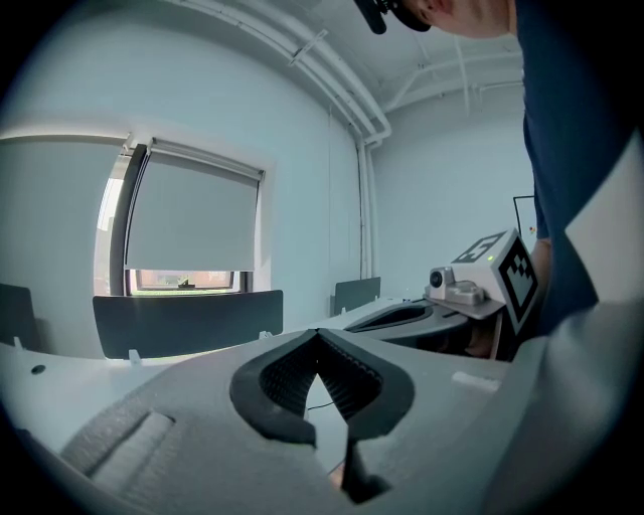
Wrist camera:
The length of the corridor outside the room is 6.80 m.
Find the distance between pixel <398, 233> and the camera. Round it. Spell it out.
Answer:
One hundred sixty centimetres
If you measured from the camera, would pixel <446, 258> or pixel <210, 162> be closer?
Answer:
Pixel <210, 162>
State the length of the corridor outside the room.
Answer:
6.80 m
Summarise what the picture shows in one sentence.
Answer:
A fisheye view over dark gripper jaws shows a pale room with a window, a desk with dark dividers, and a person in a dark blue top beside a device bearing black-and-white markers.
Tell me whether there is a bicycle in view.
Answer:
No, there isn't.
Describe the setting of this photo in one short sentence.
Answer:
It is an indoor room with pale walls, white desks and pipes along the ceiling.
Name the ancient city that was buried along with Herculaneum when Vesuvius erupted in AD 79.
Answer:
Pompeii
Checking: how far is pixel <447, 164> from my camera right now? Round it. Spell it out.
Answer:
One hundred twenty-four centimetres
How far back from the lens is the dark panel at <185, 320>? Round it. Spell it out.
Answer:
Forty-three centimetres
